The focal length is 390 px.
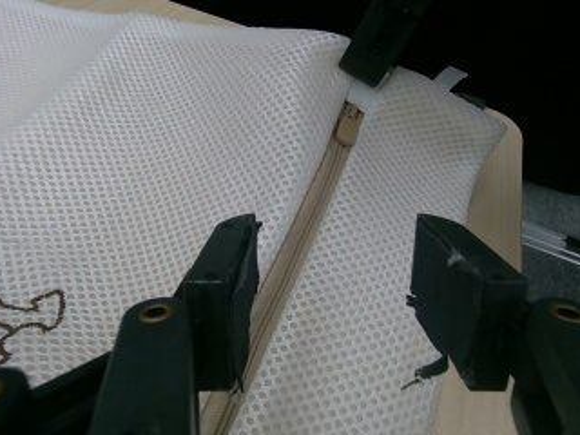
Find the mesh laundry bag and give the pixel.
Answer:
[145,116]

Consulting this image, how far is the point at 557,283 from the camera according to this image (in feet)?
3.341

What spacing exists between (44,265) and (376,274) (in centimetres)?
15.0

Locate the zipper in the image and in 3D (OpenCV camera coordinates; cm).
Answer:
[305, 218], at (0.8, 0.0, 18.9)

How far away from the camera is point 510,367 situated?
0.237 feet

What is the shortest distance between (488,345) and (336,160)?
0.136 metres

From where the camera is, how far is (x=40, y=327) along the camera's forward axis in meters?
0.165

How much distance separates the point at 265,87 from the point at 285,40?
0.096 feet

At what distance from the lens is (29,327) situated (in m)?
0.165

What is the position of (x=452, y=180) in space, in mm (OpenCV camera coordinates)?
(86, -20, 206)

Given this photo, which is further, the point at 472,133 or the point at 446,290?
the point at 472,133

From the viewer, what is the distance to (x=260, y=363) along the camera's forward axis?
0.160 m

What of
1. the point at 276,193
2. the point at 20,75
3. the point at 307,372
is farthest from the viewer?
the point at 20,75

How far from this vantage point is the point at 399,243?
186 millimetres

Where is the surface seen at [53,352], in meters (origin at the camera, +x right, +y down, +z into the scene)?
(-0.094, 0.054, 0.158)

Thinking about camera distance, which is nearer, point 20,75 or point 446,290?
point 446,290

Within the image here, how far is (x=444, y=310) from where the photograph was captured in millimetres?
84

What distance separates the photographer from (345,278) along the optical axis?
17.6cm

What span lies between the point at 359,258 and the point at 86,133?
16.7cm
